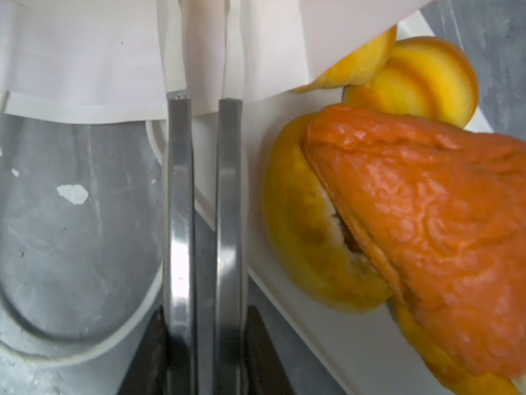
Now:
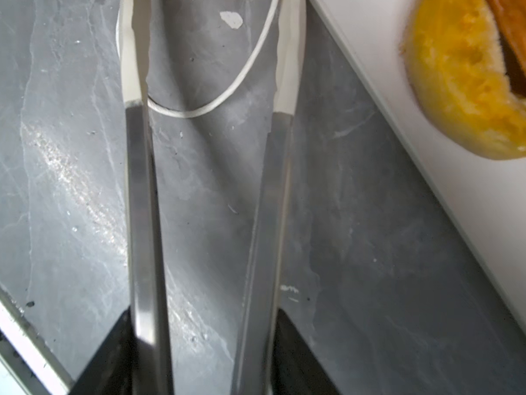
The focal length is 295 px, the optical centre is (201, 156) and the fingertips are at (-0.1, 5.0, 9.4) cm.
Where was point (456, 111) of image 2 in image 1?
[312, 285]
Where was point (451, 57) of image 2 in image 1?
[298, 238]
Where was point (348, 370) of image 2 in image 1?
out of view
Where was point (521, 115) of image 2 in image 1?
[361, 279]
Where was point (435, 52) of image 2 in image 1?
[286, 231]
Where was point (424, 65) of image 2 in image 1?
[278, 240]
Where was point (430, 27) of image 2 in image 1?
[278, 203]
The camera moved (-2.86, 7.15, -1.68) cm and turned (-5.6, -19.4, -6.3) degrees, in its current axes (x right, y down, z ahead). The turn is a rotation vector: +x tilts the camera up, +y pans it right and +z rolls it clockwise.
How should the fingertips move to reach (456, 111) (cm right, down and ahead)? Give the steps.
Match in image 1: (312, 285)
Lens distortion: small
Without the rotation = (312, 285) rotated by (5.6, 19.4, 6.3) degrees = (422, 293)
Parallax in y = 293 − 111 = 182 px
Pixels from centre = 293 − 156 = 137 px
Depth = (focal length × move down − pixels from centre × move ahead) / parallax = (295 × 7.15 − 137 × (-1.68)) / 182 = (2109.25 − (-230.16)) / 182 = 2339.41 / 182 = 12.9 cm
Right of the camera = (x − centre x) × depth / focal length = (456 − 201) × 12.9 / 295 = 11.2 cm
Down from the camera = (y − centre y) × depth / focal length = (111 − 156) × 12.9 / 295 = -2.0 cm
Offset = (right, down, depth) − fingertips = (11.2, -2.0, 12.9) − (-0.1, 5.0, 9.4) = (11.3, -7.0, 3.5) cm
Would closing now pinch that exact spot? no
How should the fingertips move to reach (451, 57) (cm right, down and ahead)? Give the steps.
Match in image 1: (298, 238)
Lens distortion: small
Without the rotation = (298, 238) rotated by (5.6, 19.4, 6.3) degrees = (413, 238)
Parallax in y = 238 − 57 = 181 px
Pixels from centre = 238 − 156 = 82 px
Depth = (focal length × move down − pixels from centre × move ahead) / parallax = (295 × 7.15 − 82 × (-1.68)) / 181 = (2109.25 − (-137.76)) / 181 = 2247.01 / 181 = 12.4 cm
Right of the camera ≈ 10.5 cm
Down from the camera ≈ -3.9 cm
Offset = (right, down, depth) − fingertips = (10.5, -3.9, 12.4) − (-0.1, 5.0, 9.4) = (10.6, -8.9, 3.0) cm
Would closing now pinch that exact spot? no
